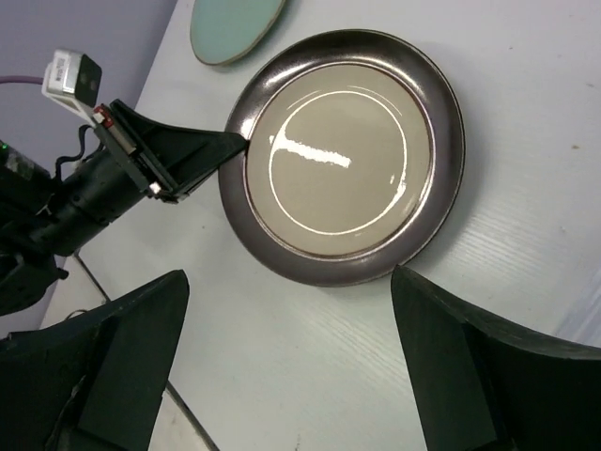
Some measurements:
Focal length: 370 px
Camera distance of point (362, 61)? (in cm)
Estimated at 32.6 cm.
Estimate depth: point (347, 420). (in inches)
That's 12.6 in.
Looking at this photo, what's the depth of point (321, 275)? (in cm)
I'd say 31.4 cm.
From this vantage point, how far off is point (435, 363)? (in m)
Close to 0.103 m.
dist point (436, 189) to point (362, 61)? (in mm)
Close to 135 mm.
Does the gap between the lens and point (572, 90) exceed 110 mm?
Yep.
